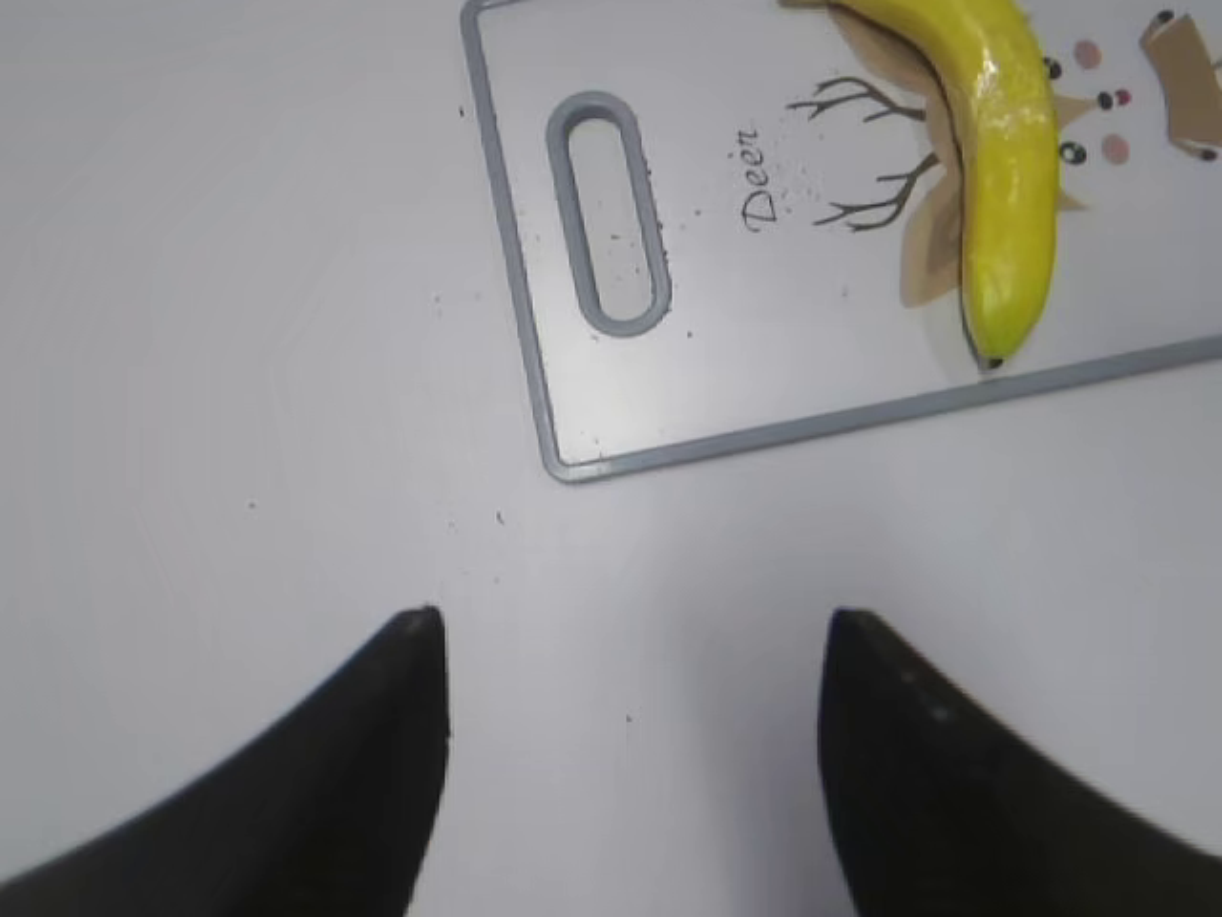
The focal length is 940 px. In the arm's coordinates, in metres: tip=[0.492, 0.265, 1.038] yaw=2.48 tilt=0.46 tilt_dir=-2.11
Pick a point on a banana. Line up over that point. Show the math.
Banana: pixel (982, 48)
Spot straight below the gripper: (657, 572)
Offset right in the image: about 0.124 m
Offset up in the image: about 0.204 m
Image right, in the arm's axes = (cos(yaw), sin(yaw)) = (cos(2.48), sin(2.48)) = (-0.789, 0.614)
Image up, in the arm's axes = (-sin(yaw), cos(yaw)) = (-0.614, -0.789)
Move = offset right * image right + offset up * image up = 0.124 * (-0.789, 0.614) + 0.204 * (-0.614, -0.789) = (-0.223, -0.085) m
Target = tip + move = (0.492, 0.265) + (-0.223, -0.085) = (0.269, 0.180) m
Distance to move = sqrt((-0.223)^2 + (-0.085)^2) = 0.239 m
Lined up before the move (within 0.02 m)? 0.239 >= 0.02, so no
